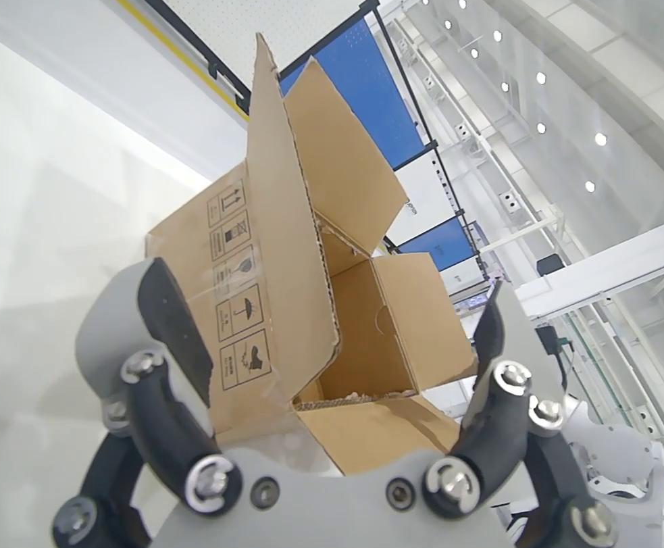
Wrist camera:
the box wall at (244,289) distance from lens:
0.265 metres
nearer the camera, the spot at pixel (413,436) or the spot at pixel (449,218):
The spot at pixel (413,436)
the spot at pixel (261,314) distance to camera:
0.247 metres
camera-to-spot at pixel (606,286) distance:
4.786 metres
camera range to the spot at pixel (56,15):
1.193 metres
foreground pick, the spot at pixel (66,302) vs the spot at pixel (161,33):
The spot at pixel (66,302)
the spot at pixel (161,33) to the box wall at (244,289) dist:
2.345 metres
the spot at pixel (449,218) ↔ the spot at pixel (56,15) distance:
3.976 metres
